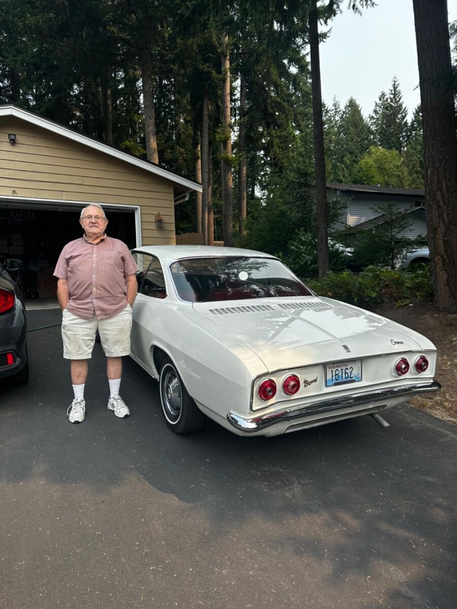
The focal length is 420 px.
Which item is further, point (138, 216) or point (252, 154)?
point (252, 154)

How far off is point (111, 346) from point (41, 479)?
1275mm

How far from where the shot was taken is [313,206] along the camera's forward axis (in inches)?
480

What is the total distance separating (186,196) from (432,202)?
720 cm

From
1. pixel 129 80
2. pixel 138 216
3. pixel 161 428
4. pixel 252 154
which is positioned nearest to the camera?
pixel 161 428

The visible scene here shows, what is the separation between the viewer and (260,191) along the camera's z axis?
31.0m

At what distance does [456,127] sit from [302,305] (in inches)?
157

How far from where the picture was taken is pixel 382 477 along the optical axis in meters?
2.88

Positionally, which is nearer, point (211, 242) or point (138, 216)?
point (138, 216)

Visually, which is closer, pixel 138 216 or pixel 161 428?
pixel 161 428

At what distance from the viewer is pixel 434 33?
5719mm

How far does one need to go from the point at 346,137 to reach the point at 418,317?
218 ft

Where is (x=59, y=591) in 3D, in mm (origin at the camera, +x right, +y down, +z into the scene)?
(-769, 1306, 1908)

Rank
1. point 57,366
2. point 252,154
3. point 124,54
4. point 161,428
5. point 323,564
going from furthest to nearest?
point 252,154 → point 124,54 → point 57,366 → point 161,428 → point 323,564

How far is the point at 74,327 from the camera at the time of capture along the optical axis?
3.64m

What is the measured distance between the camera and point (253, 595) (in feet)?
6.26

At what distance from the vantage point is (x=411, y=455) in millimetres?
3178

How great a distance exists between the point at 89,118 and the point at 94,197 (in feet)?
48.6

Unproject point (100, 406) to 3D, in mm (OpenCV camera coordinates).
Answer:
(-1238, 987, 4074)

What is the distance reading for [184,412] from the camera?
3248 mm

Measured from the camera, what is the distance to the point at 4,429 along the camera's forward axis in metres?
3.55

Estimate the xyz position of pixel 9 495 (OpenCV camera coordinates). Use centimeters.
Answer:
(-137, 119, 262)

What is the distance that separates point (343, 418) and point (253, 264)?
188 centimetres
